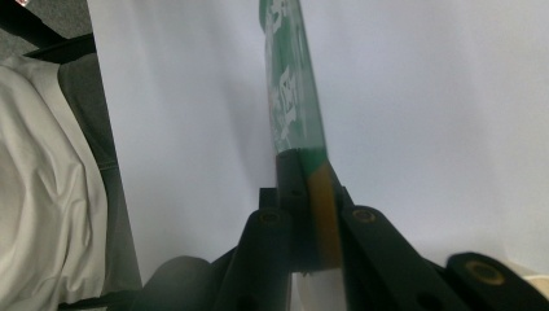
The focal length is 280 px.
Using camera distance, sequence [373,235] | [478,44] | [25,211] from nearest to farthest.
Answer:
[373,235], [478,44], [25,211]

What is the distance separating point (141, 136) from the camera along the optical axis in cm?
30.3

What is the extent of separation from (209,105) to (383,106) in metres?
0.18

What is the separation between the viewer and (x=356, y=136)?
0.927ft

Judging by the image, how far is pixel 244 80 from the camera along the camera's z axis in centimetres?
28.9

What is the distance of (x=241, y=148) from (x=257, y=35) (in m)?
0.12

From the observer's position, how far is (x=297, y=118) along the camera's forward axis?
0.12 meters

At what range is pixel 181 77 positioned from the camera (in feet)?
0.97

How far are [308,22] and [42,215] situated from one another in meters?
0.41

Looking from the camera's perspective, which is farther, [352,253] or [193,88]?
[193,88]

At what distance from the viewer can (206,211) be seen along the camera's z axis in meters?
0.30

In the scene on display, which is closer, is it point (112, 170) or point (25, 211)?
point (25, 211)

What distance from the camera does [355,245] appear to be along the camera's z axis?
6.4 cm

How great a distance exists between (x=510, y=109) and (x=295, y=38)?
273 mm

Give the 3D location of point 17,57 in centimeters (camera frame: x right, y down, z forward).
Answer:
(-40.8, -15.5, 44.6)

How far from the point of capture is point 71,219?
0.39 m

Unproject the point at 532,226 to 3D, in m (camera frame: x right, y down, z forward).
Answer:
(0.253, 0.069, 0.274)
